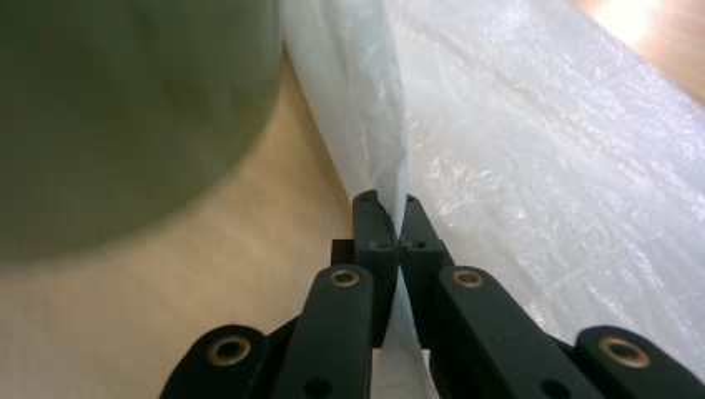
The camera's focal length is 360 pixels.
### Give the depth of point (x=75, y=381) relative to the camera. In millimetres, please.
115 mm

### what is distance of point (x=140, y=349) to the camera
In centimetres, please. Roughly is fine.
12 cm

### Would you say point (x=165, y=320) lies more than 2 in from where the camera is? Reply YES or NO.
YES

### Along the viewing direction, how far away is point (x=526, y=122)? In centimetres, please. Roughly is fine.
18 cm

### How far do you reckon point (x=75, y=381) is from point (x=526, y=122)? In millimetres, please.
215 mm

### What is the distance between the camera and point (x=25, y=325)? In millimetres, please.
122 mm

